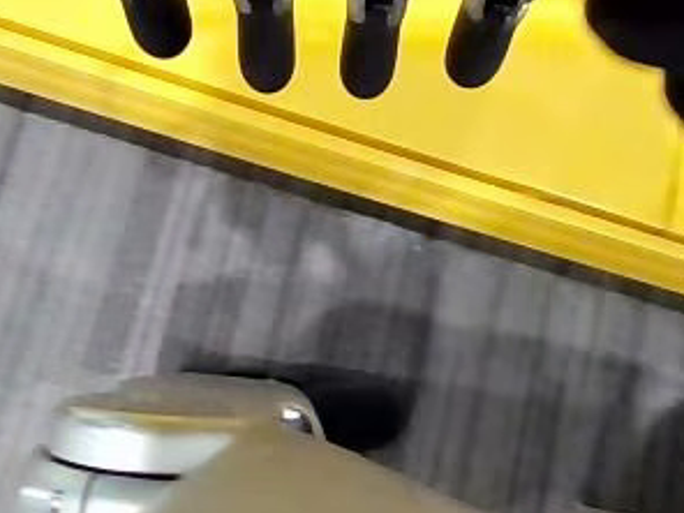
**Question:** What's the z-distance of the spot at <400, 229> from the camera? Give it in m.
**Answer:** 0.617 m

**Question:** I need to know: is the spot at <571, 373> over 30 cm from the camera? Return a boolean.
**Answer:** true

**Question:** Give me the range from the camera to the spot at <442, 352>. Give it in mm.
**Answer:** 609 mm

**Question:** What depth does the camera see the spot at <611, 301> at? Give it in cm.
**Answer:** 63.6 cm

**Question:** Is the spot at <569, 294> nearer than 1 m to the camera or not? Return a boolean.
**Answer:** true

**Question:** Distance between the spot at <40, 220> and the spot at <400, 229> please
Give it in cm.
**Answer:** 29.8 cm

